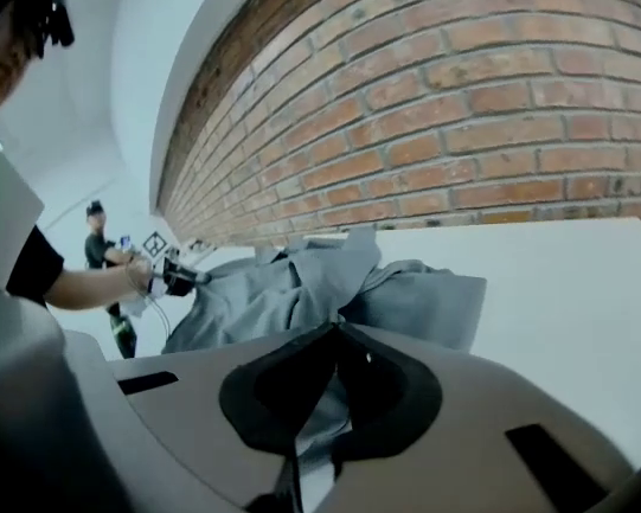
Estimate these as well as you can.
Looking at this photo, what's the depth of point (251, 238)? No need to be exact. Reply in plain English. Around 856 millimetres.
Looking at this photo, what's the depth of point (277, 236)? No need to be exact. Reply in plain English. Around 717 millimetres.
Looking at this photo, what's the depth of point (462, 168)? No need to be exact. Reply in plain English. Around 252 millimetres.
